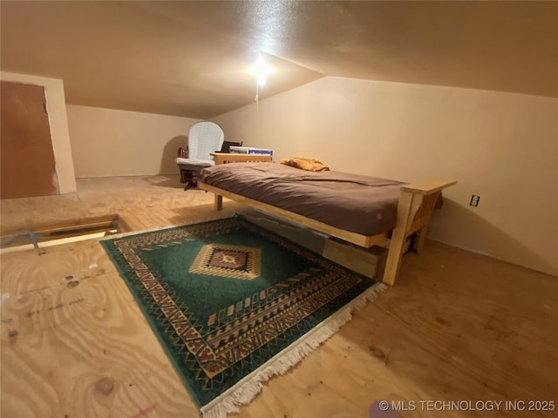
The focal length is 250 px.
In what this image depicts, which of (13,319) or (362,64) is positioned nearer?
(13,319)

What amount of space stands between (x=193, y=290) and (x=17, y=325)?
75cm

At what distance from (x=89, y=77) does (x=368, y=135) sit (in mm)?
3363

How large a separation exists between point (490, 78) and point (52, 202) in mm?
4363

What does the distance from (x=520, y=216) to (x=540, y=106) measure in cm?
91

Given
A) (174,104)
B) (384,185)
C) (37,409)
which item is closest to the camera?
(37,409)

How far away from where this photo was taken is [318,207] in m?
1.64

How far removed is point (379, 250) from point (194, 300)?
1.25 metres

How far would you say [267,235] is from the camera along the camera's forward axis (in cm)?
229

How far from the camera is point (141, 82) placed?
3.14 metres

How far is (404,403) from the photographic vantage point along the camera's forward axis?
35.9 inches

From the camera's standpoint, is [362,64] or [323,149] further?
[323,149]

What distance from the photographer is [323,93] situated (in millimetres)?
3393

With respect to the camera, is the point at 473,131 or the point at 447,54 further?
the point at 473,131

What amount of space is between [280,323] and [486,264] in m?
2.03

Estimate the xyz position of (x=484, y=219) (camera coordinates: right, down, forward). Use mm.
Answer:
(1923, 94, 2326)

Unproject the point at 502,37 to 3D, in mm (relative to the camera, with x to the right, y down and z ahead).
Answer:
(1073, -826, 1191)

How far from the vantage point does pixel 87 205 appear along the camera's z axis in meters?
2.74

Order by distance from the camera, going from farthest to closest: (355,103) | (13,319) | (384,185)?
(355,103) → (384,185) → (13,319)

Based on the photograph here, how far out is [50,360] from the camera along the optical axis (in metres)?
0.96

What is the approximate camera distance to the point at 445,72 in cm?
199

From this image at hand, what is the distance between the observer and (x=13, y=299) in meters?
1.26

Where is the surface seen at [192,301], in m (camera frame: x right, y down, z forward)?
(-0.47, 0.50, 1.34)
